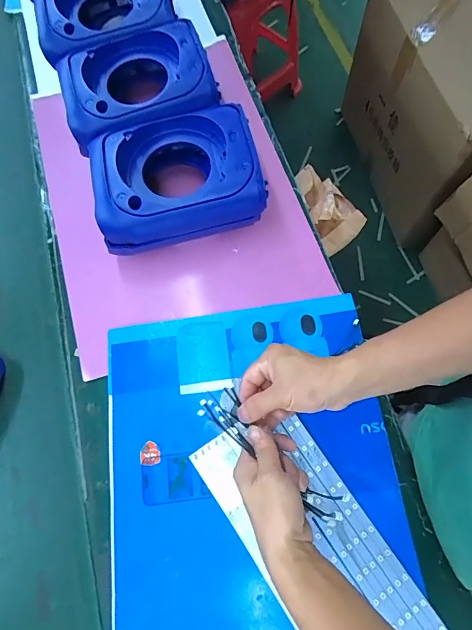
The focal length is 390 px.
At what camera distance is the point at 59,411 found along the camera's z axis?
0.51m

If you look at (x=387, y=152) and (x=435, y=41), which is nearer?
(x=435, y=41)

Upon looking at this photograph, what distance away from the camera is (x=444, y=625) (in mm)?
405

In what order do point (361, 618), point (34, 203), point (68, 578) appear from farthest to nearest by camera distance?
point (34, 203) → point (68, 578) → point (361, 618)

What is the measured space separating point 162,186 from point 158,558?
20.07 inches

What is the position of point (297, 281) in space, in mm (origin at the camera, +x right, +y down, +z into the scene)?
(107, -58, 669)

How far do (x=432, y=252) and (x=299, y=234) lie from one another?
79.4cm

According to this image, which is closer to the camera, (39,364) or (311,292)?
(39,364)

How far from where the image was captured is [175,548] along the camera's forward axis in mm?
447

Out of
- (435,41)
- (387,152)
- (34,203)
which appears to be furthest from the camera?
(387,152)

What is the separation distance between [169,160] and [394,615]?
25.19 inches

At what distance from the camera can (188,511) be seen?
0.46 meters

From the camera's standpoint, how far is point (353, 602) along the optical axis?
0.31m

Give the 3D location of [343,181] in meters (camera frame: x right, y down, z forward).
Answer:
(0.405, -0.501, 1.447)

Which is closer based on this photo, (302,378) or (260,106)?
(302,378)

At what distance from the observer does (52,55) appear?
0.61m

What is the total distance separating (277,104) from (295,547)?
4.849 ft

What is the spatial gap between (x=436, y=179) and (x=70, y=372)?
3.518 ft

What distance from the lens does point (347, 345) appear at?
50.9 cm

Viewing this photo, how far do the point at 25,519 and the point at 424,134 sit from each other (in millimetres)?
1227

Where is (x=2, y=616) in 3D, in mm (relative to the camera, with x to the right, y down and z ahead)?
(-262, 339, 434)

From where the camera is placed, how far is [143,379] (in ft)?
1.68

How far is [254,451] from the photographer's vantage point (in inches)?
14.77
